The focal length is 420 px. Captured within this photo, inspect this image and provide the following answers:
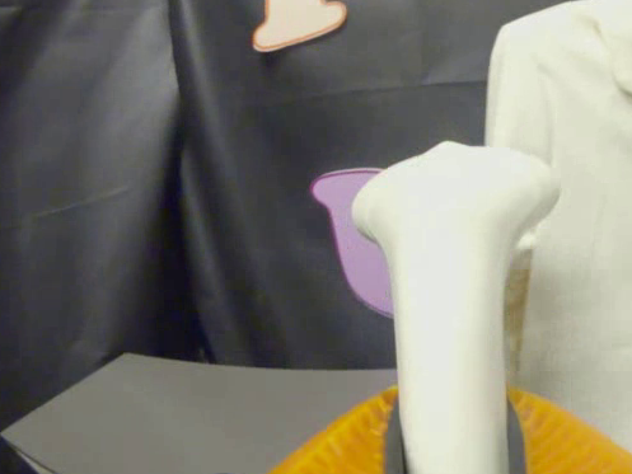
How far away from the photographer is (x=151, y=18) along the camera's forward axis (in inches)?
24.09

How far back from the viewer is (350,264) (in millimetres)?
670

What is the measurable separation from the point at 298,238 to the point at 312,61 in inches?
12.46

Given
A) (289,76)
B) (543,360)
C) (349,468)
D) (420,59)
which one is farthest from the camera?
(289,76)

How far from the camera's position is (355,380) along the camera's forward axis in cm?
43.5

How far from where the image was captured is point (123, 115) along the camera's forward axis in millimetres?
589

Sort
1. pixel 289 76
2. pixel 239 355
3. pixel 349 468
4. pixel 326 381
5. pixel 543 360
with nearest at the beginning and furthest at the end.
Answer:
pixel 349 468 < pixel 543 360 < pixel 326 381 < pixel 289 76 < pixel 239 355

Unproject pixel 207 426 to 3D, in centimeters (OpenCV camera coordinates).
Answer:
(-12.8, 21.6, 37.9)

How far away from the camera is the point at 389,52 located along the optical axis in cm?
54.3

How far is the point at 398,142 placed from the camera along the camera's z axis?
1.889 ft

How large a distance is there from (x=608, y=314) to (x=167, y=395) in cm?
47.0

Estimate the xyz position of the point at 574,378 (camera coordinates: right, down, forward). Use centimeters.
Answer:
(16.5, 11.5, 22.7)

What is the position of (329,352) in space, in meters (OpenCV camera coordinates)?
(0.015, 0.234, 0.719)

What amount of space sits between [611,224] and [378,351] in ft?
1.776

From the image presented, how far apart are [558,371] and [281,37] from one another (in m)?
0.622

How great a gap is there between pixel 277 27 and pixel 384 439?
65.3cm

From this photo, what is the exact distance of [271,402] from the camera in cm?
41.5

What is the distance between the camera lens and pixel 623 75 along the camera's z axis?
0.198m

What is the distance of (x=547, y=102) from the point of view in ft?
0.748

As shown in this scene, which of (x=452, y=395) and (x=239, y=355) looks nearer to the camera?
(x=452, y=395)

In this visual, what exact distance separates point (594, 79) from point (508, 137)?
0.079m

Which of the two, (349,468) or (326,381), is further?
(326,381)

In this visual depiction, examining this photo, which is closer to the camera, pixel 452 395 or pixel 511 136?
pixel 452 395
